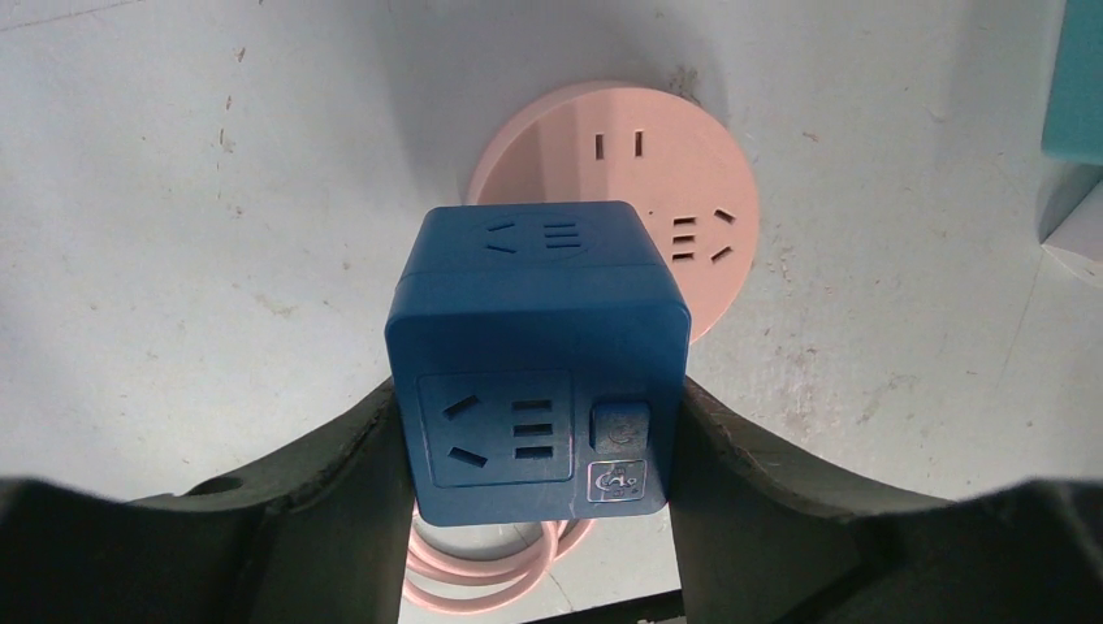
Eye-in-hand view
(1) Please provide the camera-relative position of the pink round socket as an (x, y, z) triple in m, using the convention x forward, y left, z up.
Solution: 0.174, -0.017, 0.054
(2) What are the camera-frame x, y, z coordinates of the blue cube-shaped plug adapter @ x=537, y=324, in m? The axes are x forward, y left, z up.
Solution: 0.105, 0.003, -0.002
